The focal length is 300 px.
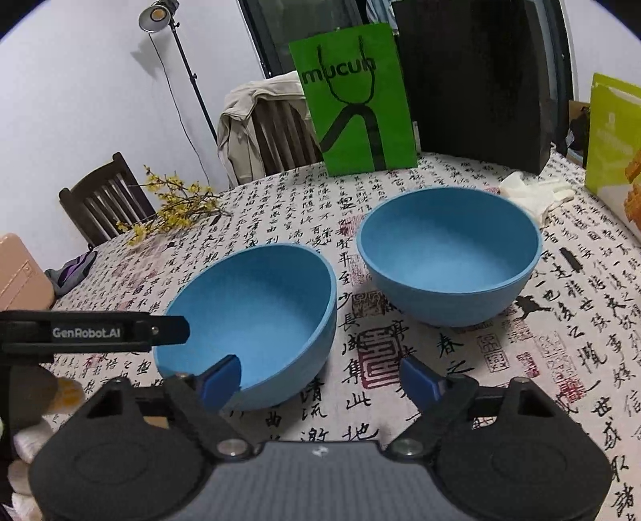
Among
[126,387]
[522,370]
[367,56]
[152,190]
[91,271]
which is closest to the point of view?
[126,387]

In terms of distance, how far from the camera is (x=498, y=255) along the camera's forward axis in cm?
24.6

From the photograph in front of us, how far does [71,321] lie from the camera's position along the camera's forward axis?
0.344 feet

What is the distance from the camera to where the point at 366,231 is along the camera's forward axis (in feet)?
0.83

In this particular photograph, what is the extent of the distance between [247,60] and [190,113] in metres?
0.49

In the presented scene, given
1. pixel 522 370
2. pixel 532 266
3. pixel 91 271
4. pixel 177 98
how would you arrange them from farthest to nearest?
1. pixel 177 98
2. pixel 91 271
3. pixel 522 370
4. pixel 532 266

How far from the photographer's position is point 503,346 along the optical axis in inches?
8.17

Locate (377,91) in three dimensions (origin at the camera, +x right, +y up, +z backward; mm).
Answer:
(94, 333, -415)

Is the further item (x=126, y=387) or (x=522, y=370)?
(x=522, y=370)

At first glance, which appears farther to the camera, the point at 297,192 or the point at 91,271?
the point at 91,271

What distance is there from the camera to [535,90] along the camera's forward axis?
0.29 metres

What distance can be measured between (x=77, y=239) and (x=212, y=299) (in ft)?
3.21

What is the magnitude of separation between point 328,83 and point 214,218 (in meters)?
0.34

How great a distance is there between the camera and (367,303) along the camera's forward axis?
0.29m

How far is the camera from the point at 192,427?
6.1cm

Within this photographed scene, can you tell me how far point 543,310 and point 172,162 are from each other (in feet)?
6.06

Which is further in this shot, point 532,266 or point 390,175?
point 390,175

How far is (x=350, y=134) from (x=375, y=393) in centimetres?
45.3

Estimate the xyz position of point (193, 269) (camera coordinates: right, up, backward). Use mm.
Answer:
(-198, 31, -433)

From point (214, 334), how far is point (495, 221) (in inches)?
11.34

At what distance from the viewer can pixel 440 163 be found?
0.49 meters

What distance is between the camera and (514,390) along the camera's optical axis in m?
0.07

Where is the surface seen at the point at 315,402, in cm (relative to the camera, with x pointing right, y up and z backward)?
(-0.4, -8.9, -22.2)
